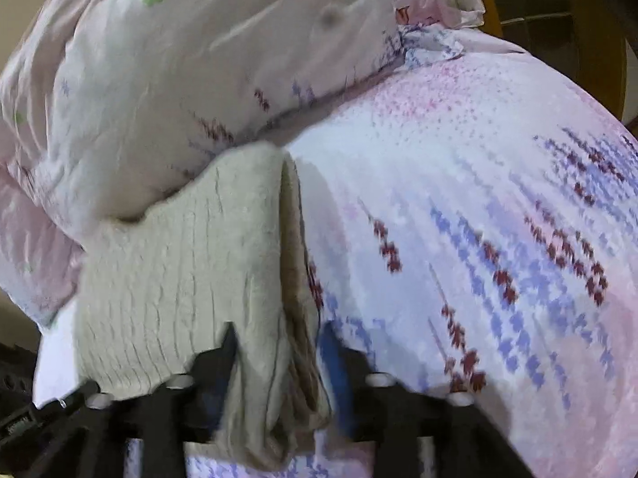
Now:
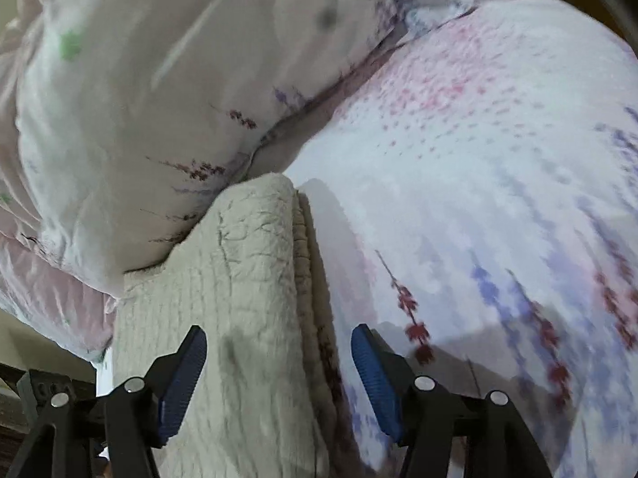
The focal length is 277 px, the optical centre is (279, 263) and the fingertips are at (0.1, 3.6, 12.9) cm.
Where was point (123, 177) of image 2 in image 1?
[152, 114]
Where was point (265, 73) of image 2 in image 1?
[293, 65]
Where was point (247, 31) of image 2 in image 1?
[291, 30]
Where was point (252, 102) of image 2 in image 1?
[275, 86]
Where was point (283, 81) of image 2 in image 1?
[304, 75]
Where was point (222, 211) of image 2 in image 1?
[220, 174]
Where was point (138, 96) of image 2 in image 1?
[196, 52]
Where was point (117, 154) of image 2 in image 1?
[157, 93]
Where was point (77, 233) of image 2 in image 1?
[81, 165]
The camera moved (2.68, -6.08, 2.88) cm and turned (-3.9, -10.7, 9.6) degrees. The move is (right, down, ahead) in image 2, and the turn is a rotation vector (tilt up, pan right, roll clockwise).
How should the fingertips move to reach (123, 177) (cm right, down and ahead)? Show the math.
Match in image 1: (152, 114)
Lens distortion: too large to triangulate
Depth ~ 18.9 cm
Right of the camera ~ -12.6 cm
Down from the camera ~ -7.0 cm
From the fingertips = (right, down, depth) - fingertips = (-12.6, -7.0, 18.9) - (0.1, 3.6, 12.9) = (-12.7, -10.6, 6.0) cm
Would the fingertips close on that exact spot? no
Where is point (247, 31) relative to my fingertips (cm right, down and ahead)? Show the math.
Match in image 1: (291, 30)
Lens distortion: noticeable, but triangulation still works here
Without the rotation = (291, 30) rotated by (3.9, 10.7, -9.6) degrees = (302, -11)
Disparity in x = 302 - 247 = 55 px
Pixels from centre = 302 - 279 = 23 px
Depth = (focal length * move right - pixels from centre * move ahead) / disparity = (277 * 2.68 - 23 * 2.88) / 55 = (742.36 - 66.24) / 55 = 676.12 / 55 = 12.3 cm
Right of the camera ~ -1.9 cm
Down from the camera ~ -14.2 cm
From the fingertips = (right, down, depth) - fingertips = (-1.9, -14.2, 12.3) - (0.1, 3.6, 12.9) = (-2.0, -17.8, -0.6) cm
Would the fingertips close on that exact spot? no
